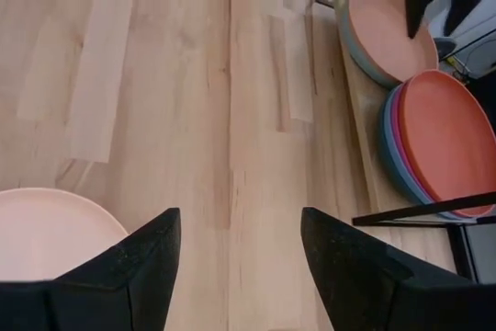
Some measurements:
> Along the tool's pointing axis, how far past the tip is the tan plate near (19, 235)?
approximately 5.0 inches
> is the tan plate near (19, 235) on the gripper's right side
no
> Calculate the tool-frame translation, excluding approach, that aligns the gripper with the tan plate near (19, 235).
left 7.3 inches, then down 3.7 inches
